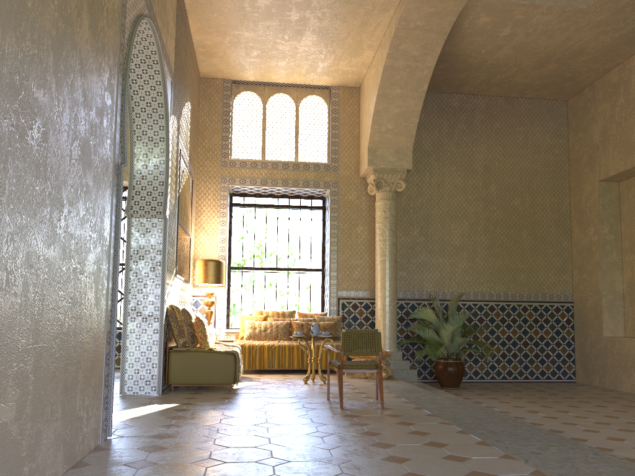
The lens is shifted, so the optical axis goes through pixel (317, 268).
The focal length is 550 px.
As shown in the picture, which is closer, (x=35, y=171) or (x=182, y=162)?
(x=35, y=171)

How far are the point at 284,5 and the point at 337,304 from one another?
7.51 m

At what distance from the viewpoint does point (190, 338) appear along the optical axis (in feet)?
33.5

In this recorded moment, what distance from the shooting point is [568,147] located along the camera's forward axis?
16346 mm

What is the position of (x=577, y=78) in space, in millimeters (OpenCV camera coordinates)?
(7078, -5192, 14976)

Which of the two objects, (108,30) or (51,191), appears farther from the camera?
(108,30)

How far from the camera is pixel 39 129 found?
3999 millimetres

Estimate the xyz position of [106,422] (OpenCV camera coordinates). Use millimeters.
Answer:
(-2318, 1689, 6028)

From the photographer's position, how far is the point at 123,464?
5.05 metres

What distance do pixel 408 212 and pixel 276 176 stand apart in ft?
12.7

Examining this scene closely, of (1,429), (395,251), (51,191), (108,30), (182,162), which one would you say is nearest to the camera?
(1,429)

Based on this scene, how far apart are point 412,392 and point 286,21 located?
848 centimetres

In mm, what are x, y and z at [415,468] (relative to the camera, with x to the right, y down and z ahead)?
(890, 1825, 5002)

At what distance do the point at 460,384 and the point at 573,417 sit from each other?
5.00m

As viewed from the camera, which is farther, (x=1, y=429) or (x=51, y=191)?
(x=51, y=191)

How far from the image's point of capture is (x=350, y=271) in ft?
49.9

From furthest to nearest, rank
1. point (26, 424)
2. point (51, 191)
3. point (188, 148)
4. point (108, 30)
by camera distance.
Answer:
point (188, 148)
point (108, 30)
point (51, 191)
point (26, 424)

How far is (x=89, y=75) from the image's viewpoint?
203 inches

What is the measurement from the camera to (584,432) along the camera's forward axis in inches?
337

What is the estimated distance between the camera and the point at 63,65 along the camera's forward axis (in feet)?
14.6

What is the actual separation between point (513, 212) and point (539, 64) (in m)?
4.07

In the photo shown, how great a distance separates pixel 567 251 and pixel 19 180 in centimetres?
1548

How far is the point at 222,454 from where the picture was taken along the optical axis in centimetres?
544
